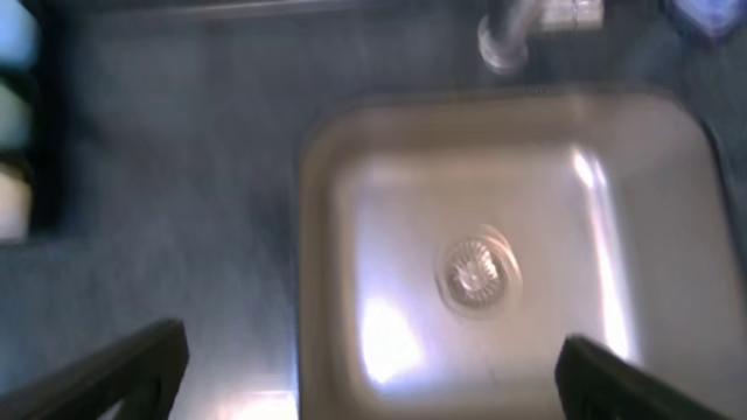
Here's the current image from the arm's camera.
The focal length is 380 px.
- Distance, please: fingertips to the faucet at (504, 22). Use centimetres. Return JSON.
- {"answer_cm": 36.2}
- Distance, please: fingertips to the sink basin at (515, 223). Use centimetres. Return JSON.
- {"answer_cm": 31.9}
